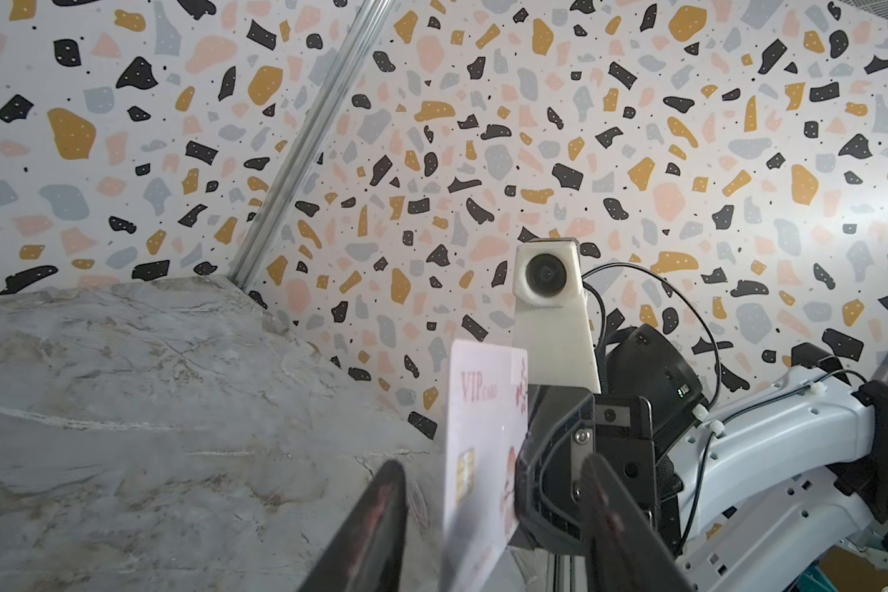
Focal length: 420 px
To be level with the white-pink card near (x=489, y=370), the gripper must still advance 0.030m.
